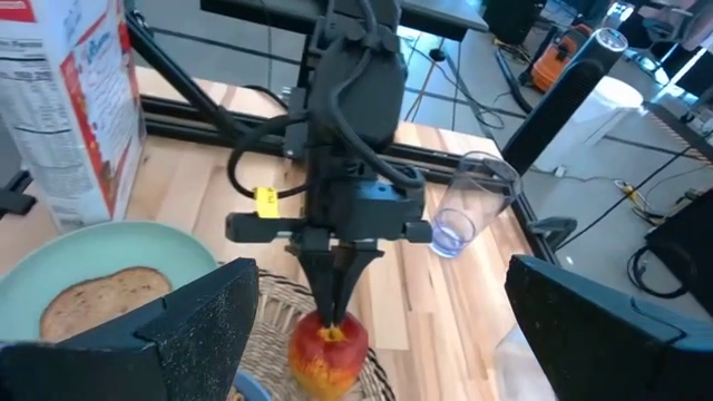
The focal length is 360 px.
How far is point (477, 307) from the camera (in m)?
0.49
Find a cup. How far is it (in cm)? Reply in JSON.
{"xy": [484, 189], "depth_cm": 44.9}
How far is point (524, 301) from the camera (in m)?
0.10
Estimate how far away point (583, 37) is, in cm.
312.9
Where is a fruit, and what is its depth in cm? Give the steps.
Location: (328, 349)
Edge pixels: (291, 337), (360, 367)
Size in pixels = √((360 - 291)² + (367 - 337)²) = 75 px
Physical size ≈ 6.7 cm
Depth = focal length · physical size / size in pixels = 360 · 6.7 / 75 = 32.2 cm
